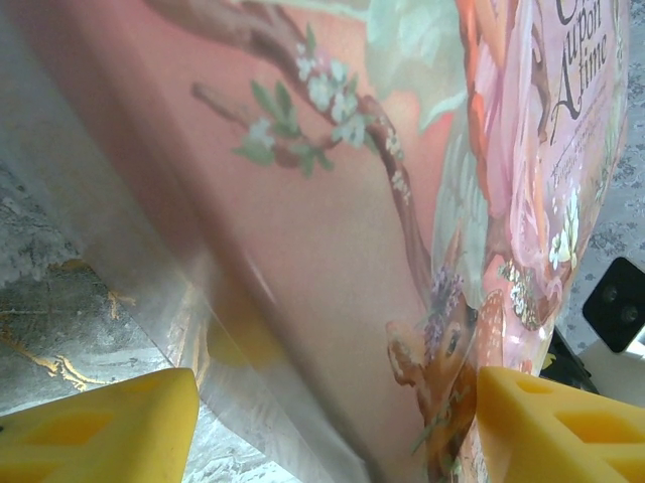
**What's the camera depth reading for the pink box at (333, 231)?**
Roughly 5.0 cm

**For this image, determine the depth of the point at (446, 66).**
Roughly 6.2 cm

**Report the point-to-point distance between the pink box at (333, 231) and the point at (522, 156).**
Roughly 6.3 cm

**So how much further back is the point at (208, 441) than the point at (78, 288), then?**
Roughly 3.6 cm

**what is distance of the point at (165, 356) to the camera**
Roughly 12.0 cm

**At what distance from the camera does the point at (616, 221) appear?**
Roughly 60.1 cm

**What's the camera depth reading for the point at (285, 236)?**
Roughly 4.7 cm

